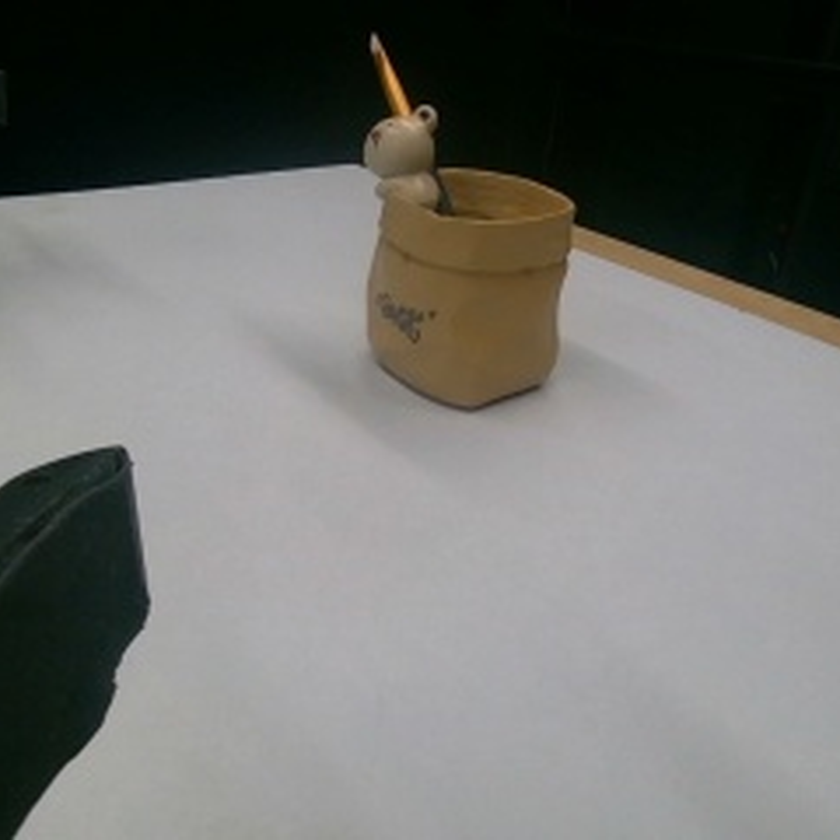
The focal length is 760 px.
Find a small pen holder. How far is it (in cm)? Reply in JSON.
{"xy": [467, 274], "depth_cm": 27.8}
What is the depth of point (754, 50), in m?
1.459
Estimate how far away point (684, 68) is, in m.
1.269
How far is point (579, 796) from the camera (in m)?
0.163
